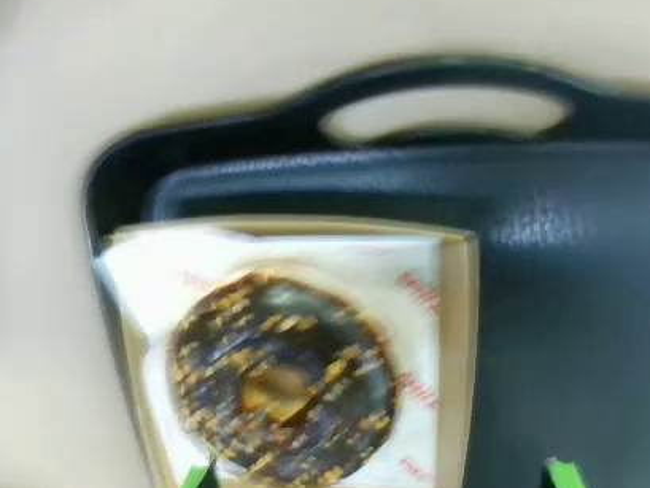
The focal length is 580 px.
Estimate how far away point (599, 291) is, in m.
0.219
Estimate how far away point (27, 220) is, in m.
0.237
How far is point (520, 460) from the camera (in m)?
0.252
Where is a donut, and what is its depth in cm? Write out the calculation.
Pixel: (282, 377)
Endpoints: (187, 313), (378, 447)
Apparent size = √((378 - 187)² + (447 - 313)²) = 233 px
Real size ≈ 8.9 cm
Distance from the camera = focal length × real size / apparent size = 580 × 8.9 / 233 = 22.2 cm
